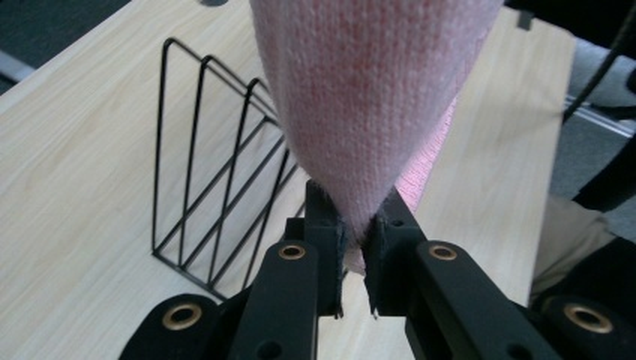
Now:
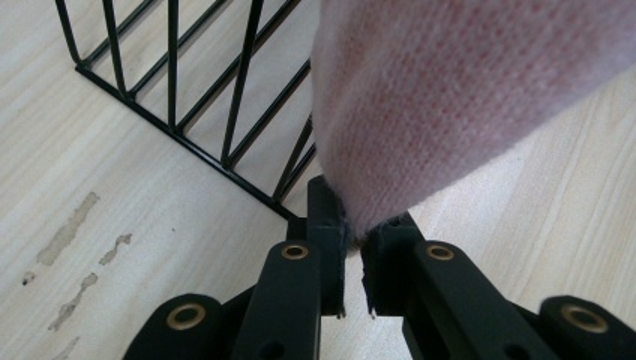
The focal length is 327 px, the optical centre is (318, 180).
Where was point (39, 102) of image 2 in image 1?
[130, 275]
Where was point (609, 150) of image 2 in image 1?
hidden
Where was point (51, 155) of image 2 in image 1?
[137, 307]
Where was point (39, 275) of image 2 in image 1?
out of view
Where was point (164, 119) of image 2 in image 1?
[202, 278]
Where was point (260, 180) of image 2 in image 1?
hidden
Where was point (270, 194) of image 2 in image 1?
hidden
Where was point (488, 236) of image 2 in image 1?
[398, 334]
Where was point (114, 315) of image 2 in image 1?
out of view
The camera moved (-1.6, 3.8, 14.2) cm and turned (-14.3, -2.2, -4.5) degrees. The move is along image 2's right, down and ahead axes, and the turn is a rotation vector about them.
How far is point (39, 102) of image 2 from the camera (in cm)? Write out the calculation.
In image 1: (130, 275)
Lens distortion: small
Corrected for the turn = (130, 275) rotated by (14.3, 2.2, 4.5) degrees = (149, 176)
Shift in x = 149 - 39 = 110 px
Pixels from centre = 149 - 318 = -169 px
Depth = (focal length × move right - pixels from centre × move ahead) / shift = (327 × (-1.6) - (-169) × 14.2) / 110 = (-523.2 - (-2399.8)) / 110 = 1876.6 / 110 = 17.1 cm
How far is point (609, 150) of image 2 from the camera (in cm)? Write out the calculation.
In image 1: hidden, so can't triangulate
Estimated depth ≈ 19.3 cm
